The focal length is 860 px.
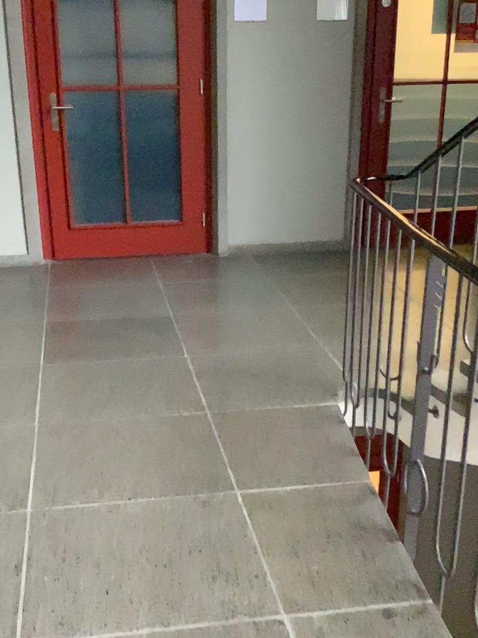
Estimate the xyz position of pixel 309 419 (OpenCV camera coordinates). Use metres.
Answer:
(0.28, 0.40, 3.43)

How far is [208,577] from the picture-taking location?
7.88ft

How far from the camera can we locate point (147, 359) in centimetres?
407

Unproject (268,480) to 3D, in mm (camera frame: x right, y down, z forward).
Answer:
(104, 556, 2941)

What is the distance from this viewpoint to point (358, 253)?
3194 mm

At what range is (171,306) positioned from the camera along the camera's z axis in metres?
4.90

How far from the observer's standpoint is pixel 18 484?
2.89 m

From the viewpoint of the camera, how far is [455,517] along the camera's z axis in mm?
2158

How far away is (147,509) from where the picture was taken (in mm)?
2749

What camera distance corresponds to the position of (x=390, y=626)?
7.20 ft

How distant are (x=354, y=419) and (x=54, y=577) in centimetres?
132

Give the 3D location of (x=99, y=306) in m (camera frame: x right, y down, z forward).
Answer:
(-0.79, -0.07, 4.88)

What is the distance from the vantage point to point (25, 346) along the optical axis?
4211mm
